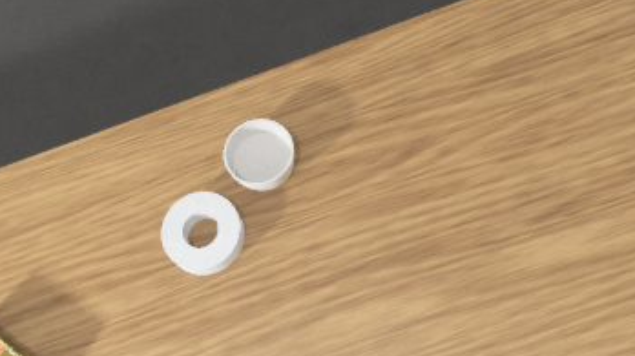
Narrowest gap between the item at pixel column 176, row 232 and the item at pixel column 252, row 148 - 1.9 cm
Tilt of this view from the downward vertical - 21°
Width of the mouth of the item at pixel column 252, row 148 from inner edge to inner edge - 5.8 cm
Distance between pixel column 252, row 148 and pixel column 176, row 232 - 10.3 cm
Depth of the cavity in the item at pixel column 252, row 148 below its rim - 2.0 cm
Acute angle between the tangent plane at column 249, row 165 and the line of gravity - 90°
